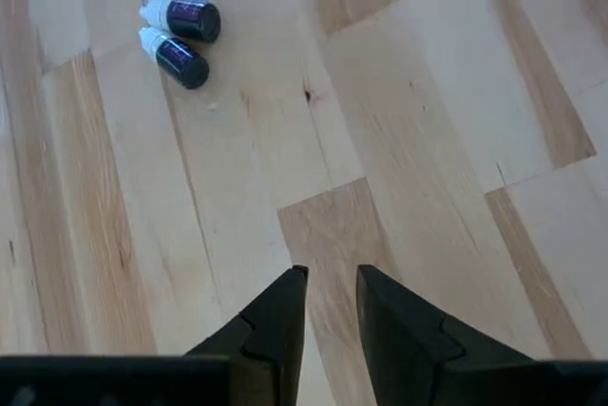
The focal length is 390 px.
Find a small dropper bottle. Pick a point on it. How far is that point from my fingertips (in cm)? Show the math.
Where the fingertips would meet: pixel (333, 285), depth ≈ 11.0 cm
Small dropper bottle: pixel (167, 49), depth ≈ 20.2 cm
Ahead = object depth − fingertip depth = 20.2 − 11.0 = 9.2 cm
Right of the fingertips ≈ -7.9 cm
Down from the fingertips ≈ -10.8 cm
Distance = √(ahead² + right² + down²) = √(9.2² + (-7.9)² + (-10.8)²) = 16.2 cm
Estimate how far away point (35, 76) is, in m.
0.257
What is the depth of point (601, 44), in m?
0.153
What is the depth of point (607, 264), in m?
0.145
